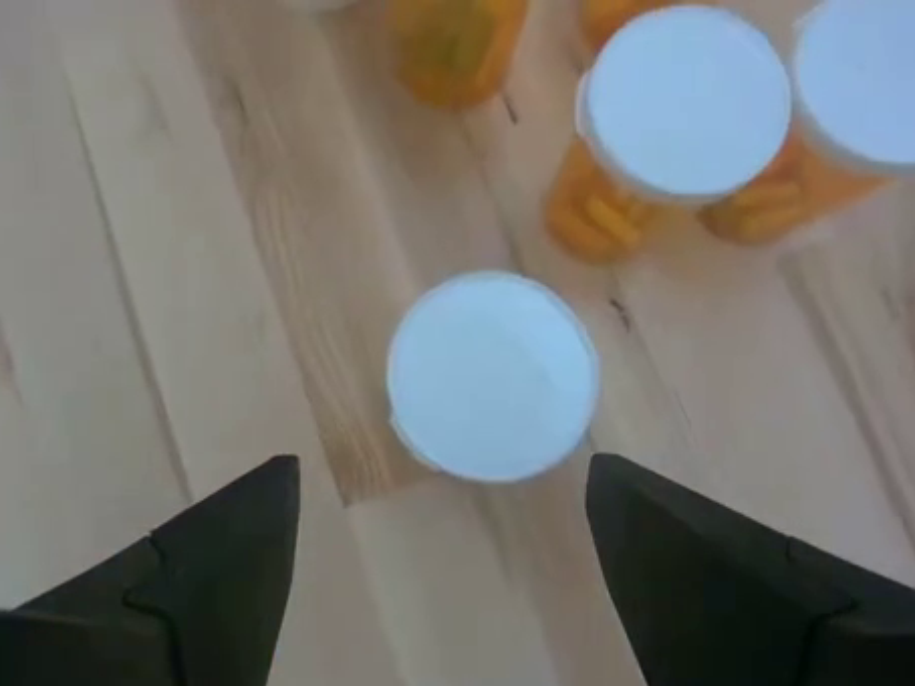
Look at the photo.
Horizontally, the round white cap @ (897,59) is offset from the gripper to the right.
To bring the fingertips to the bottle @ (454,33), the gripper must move 0.4 in to the right, 3.1 in up and 4.3 in forward.
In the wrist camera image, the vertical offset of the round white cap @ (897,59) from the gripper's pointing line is 2.7 in up.
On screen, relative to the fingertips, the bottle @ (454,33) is higher.
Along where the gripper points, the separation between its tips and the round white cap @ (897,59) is 2.5 in.
